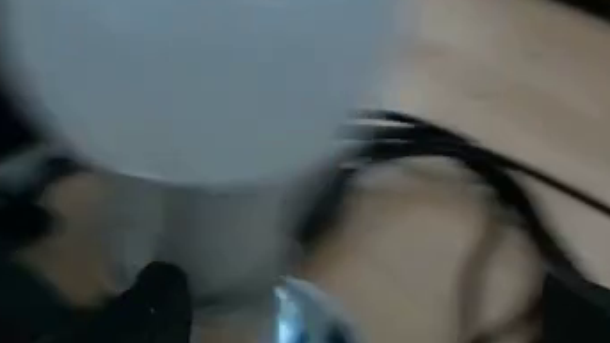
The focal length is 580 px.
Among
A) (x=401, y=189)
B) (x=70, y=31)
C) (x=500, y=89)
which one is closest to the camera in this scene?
(x=70, y=31)

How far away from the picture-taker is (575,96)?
325 mm

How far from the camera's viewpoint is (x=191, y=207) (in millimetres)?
95

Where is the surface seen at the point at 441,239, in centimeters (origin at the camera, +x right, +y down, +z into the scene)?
(5.7, 2.8, 23.8)

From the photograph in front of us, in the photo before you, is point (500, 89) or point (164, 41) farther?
point (500, 89)

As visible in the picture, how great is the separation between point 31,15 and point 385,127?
8.79 inches

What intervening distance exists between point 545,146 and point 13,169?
0.238 m

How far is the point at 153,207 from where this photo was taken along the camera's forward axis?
0.097 meters

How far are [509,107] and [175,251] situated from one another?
0.838 feet

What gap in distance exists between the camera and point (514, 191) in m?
0.258

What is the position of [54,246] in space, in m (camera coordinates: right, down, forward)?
(-0.099, 0.030, 0.229)

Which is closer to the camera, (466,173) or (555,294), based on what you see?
(555,294)

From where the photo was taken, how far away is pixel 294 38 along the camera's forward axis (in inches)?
3.38

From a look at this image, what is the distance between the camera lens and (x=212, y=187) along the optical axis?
3.56 inches

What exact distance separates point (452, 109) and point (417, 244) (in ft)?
0.340

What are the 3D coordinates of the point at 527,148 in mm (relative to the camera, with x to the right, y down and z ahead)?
(111, -12, 286)

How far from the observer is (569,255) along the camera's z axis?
23.4cm

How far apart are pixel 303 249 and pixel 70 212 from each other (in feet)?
0.327

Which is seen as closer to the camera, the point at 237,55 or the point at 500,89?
the point at 237,55

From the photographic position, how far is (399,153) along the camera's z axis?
27.6cm

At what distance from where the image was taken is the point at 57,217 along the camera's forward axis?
0.240 m

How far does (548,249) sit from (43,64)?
210 millimetres

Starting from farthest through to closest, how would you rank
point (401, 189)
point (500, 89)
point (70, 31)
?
point (500, 89) → point (401, 189) → point (70, 31)
